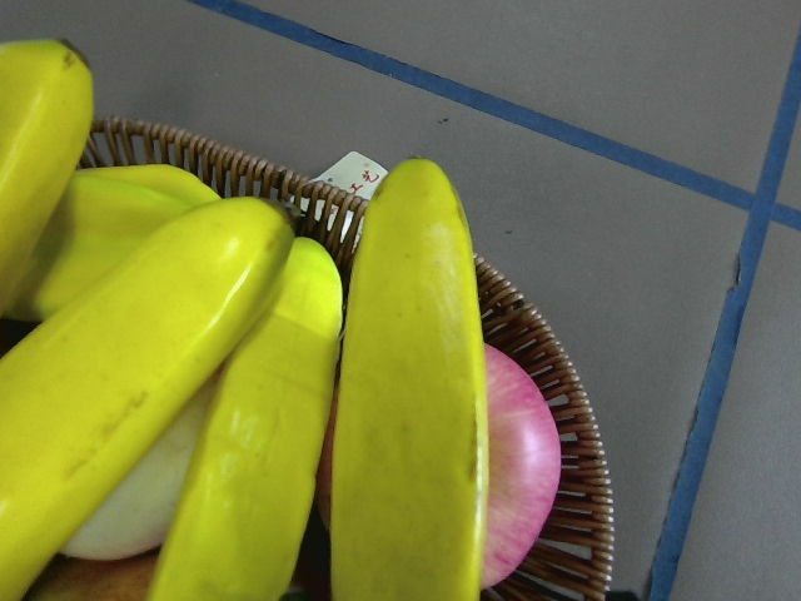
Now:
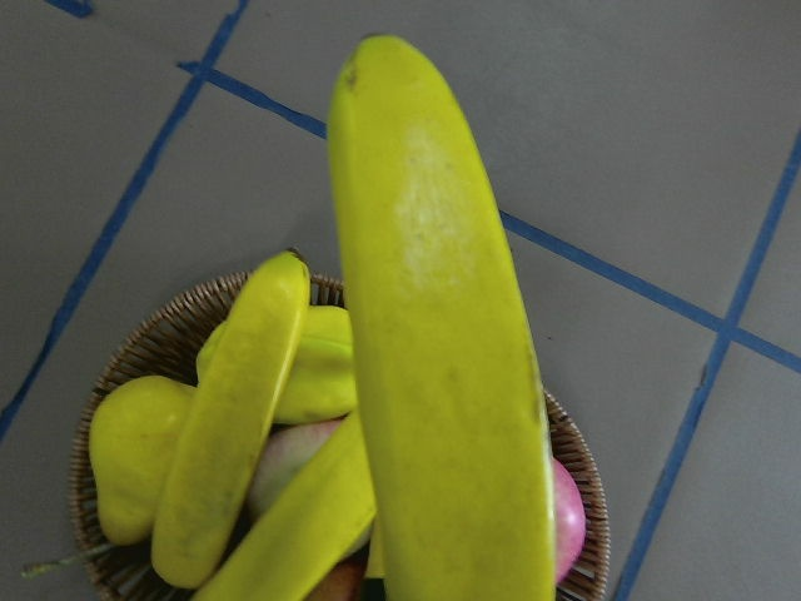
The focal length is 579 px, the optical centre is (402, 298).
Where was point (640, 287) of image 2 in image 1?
[632, 156]
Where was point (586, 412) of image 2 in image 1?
[572, 329]
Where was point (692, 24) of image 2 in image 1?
out of view
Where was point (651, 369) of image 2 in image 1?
[661, 265]
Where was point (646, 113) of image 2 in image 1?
out of view
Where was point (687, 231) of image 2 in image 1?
[688, 83]
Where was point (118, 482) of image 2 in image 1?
out of view
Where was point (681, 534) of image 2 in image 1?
[736, 503]
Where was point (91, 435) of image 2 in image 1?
out of view
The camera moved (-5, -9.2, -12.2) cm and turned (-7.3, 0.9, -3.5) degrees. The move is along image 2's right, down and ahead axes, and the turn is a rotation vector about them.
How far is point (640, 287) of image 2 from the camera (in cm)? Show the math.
Same point in image 1: (632, 156)
Lens distortion: small
With the camera's turn undone = (632, 156) rotated by (7.3, -0.9, 3.5) degrees = (641, 91)
Parallax in y = 91 - 287 = -196 px
Pixels from centre = 91 - 298 = -207 px
Depth = (focal length · move down - pixels from centre · move ahead) / parallax = (579 · (-9.2) - (-207) · (-12.2)) / (-196) = (-5326.8 - 2525.4) / (-196) = -7852.2 / (-196) = 40.1 cm
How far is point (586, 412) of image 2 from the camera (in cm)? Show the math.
Same point in image 1: (572, 329)
Lens distortion: small
With the camera's turn undone = (572, 329) rotated by (7.3, -0.9, 3.5) degrees = (562, 265)
Parallax in y = 265 - 412 = -147 px
Pixels from centre = 265 - 298 = -33 px
Depth = (focal length · move down - pixels from centre · move ahead) / parallax = (579 · (-9.2) - (-33) · (-12.2)) / (-147) = (-5326.8 - 402.6) / (-147) = -5729.4 / (-147) = 39.0 cm
